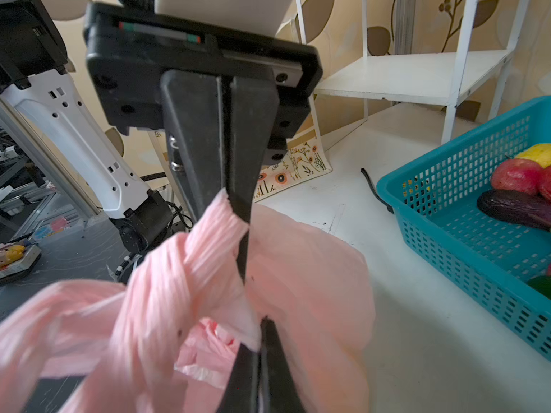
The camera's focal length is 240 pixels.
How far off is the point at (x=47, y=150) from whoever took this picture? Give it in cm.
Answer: 57.7 centimetres
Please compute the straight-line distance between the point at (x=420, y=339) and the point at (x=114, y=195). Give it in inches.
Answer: 17.1 inches
